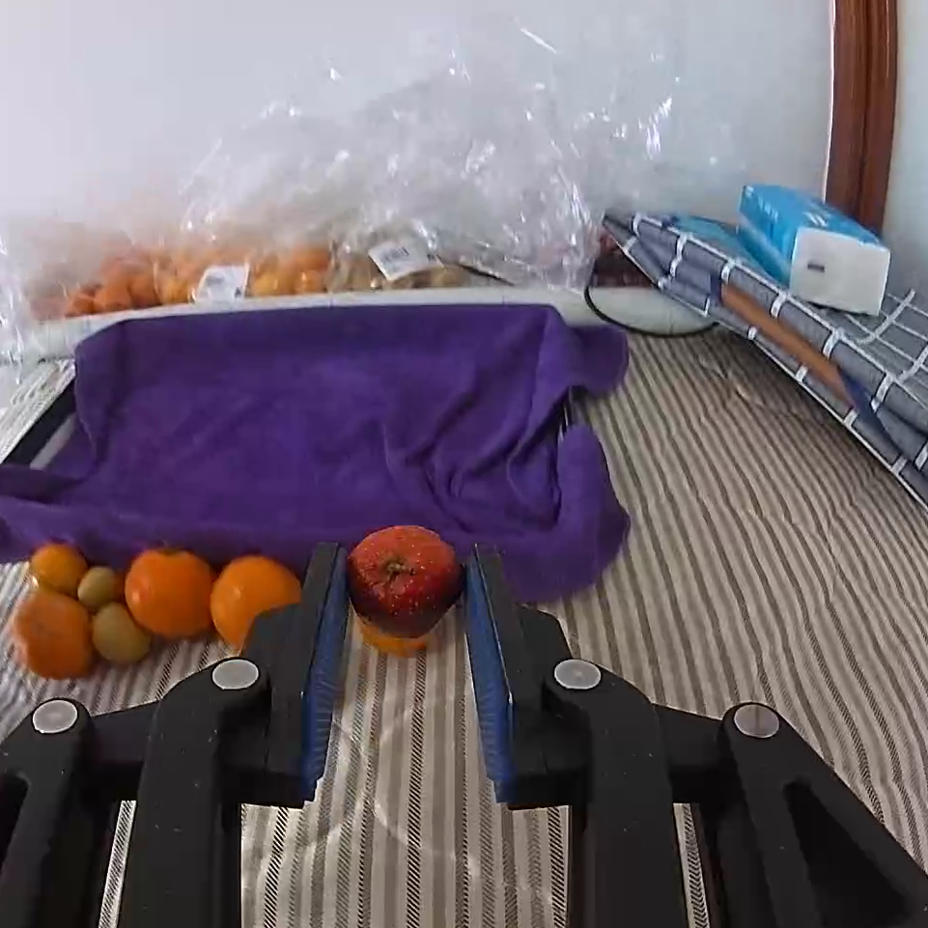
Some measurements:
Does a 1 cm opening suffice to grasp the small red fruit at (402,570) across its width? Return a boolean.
False

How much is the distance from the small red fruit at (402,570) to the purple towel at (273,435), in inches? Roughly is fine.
The distance is about 10 in.

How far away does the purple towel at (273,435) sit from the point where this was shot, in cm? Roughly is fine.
35 cm.

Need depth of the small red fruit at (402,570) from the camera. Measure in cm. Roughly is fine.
11 cm or so.

